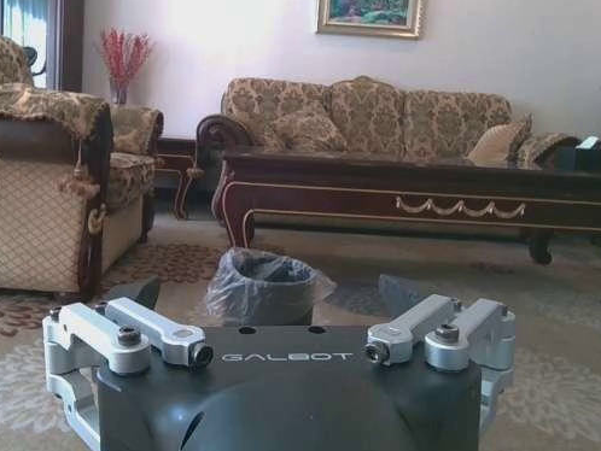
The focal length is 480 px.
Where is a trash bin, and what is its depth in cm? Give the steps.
Position in the image: (260, 287)
Opposite edges: (211, 283), (323, 297)
Size in pixels = sqrt((323 - 211)^2 + (297 - 283)^2) = 113 px
Real size: about 26.3 cm
Distance from the camera = focal length * real size / size in pixels = 480 * 26.3 / 113 = 111.7 cm
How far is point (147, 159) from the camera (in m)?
2.049
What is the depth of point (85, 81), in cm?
371.3
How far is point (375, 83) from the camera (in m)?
3.483
